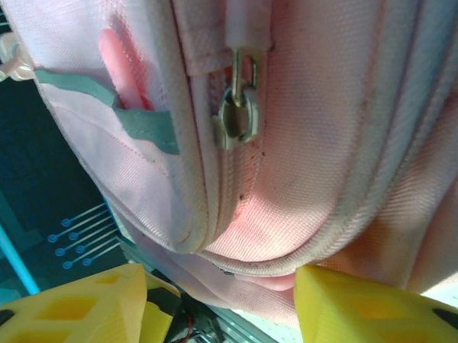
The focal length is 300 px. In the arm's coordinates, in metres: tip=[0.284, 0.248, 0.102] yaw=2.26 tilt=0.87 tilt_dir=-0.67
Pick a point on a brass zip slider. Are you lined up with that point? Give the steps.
Brass zip slider: at (237, 112)
Where the gripper would land if lowered straight down: (243, 258)
Offset right in the image ≈ -0.002 m
Offset up in the image ≈ 0.053 m
Image right, in the arm's axes = (cos(yaw), sin(yaw)) = (cos(2.26), sin(2.26)) = (-0.636, 0.772)
Image up, in the arm's axes = (-sin(yaw), cos(yaw)) = (-0.772, -0.636)
Move = offset right * image right + offset up * image up = -0.002 * (-0.636, 0.772) + 0.053 * (-0.772, -0.636) = (-0.040, -0.035) m
New position = tip + move = (0.284, 0.248) + (-0.040, -0.035) = (0.244, 0.213) m
Distance to move = sqrt((-0.040)^2 + (-0.035)^2) = 0.053 m
Lined up (within 0.02 m)? 0.053 >= 0.02, so no
